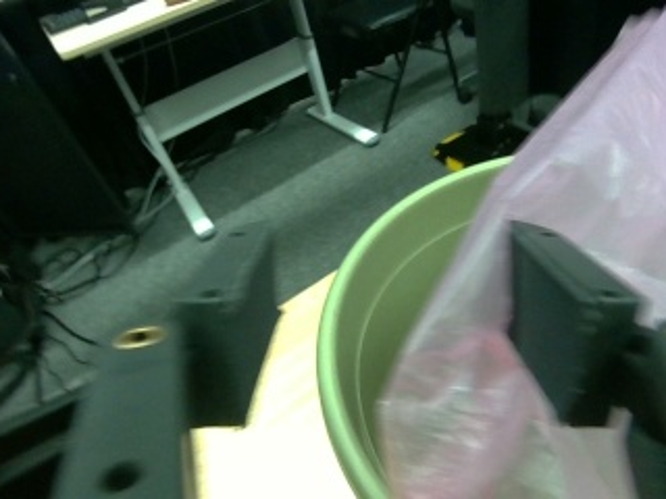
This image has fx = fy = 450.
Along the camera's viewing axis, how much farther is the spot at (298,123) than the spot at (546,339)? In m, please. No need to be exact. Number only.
2.1
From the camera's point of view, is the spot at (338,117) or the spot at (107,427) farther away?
spot at (338,117)
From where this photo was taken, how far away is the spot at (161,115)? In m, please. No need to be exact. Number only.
1.8
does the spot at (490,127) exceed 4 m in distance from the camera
no
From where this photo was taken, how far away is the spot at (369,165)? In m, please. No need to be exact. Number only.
1.8
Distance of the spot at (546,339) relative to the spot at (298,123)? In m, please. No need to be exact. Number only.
2.2
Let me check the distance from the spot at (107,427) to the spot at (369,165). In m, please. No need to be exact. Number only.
1.8
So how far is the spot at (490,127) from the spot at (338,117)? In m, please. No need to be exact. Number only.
0.7
